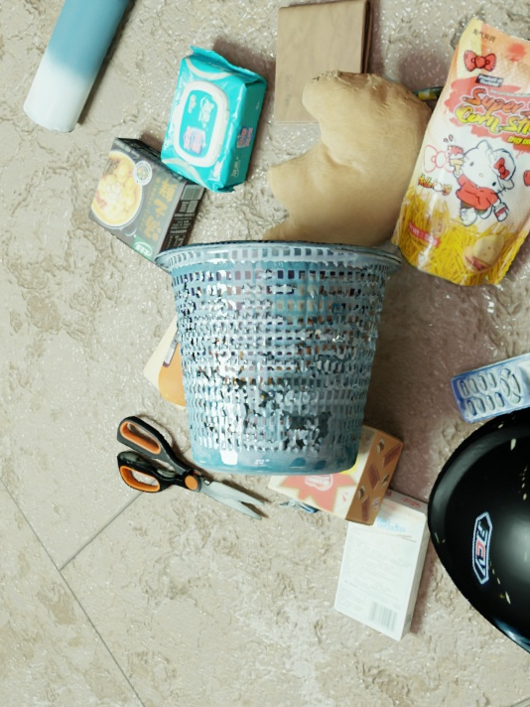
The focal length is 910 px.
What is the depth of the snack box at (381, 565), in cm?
96.9
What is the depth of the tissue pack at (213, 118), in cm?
95.5
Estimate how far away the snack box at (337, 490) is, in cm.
92.5
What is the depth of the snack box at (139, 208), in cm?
103.9
